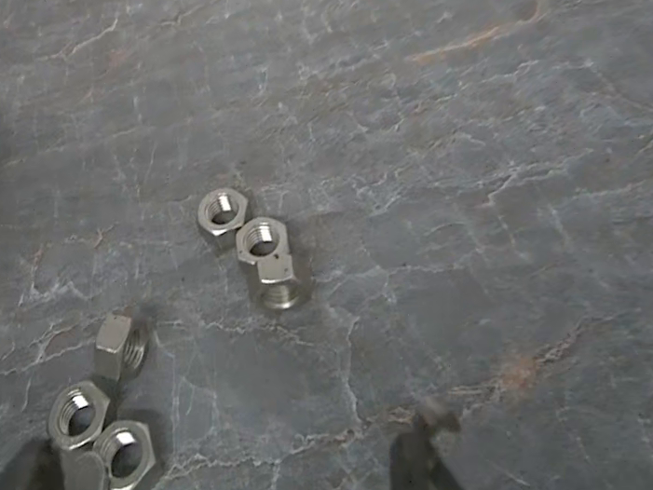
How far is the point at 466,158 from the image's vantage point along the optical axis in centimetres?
32.1

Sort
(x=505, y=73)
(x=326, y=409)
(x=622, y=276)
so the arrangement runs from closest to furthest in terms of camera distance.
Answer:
(x=326, y=409), (x=622, y=276), (x=505, y=73)

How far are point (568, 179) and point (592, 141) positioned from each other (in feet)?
0.086

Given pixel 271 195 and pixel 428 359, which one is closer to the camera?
pixel 428 359

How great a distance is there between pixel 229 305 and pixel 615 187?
17.6 cm

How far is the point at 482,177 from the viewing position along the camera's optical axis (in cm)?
31.5

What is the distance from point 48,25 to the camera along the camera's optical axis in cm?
43.3

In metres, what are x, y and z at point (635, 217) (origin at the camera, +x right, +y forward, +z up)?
(0.127, 0.297, 0.014)

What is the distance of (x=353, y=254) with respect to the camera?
0.299 m

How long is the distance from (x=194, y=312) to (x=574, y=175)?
0.597ft

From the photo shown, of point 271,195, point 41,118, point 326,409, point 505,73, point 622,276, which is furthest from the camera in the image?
point 41,118

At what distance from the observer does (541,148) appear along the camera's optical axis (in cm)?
32.1

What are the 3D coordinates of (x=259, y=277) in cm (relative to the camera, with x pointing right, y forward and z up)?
(-3.0, 27.6, -1.1)

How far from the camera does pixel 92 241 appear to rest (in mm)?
319

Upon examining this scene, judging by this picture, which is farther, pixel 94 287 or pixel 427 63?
pixel 427 63

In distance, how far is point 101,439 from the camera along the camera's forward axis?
0.829 ft

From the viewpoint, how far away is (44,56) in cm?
41.1

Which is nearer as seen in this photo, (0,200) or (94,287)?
(94,287)

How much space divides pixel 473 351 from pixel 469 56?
164 mm

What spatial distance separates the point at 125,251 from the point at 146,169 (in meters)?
0.052

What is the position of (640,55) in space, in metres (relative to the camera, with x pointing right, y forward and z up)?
(0.157, 0.347, 0.094)

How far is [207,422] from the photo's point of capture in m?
0.264

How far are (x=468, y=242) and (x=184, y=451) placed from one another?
14.5 centimetres
